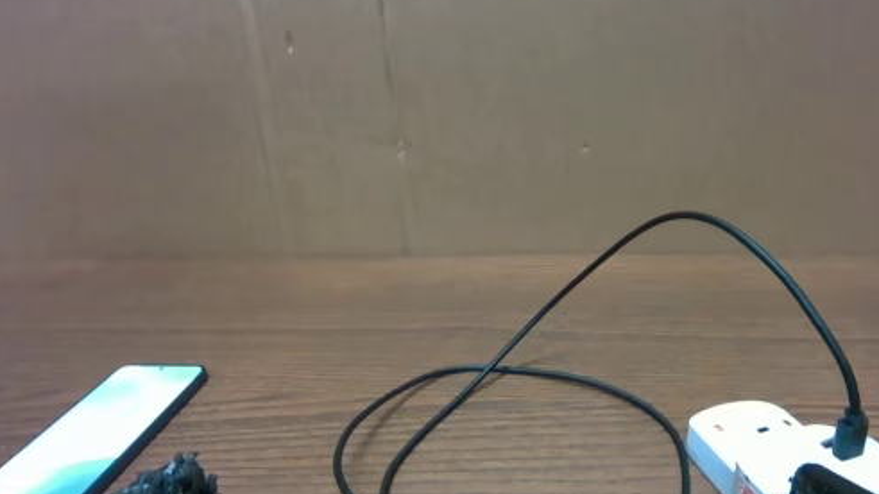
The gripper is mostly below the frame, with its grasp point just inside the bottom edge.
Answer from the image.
Input: how far left or right do the fingers have to go to be in line with the phone
Output: 27.4 cm left.
Input: What depth does the camera see the phone at?
Output: 36.0 cm.
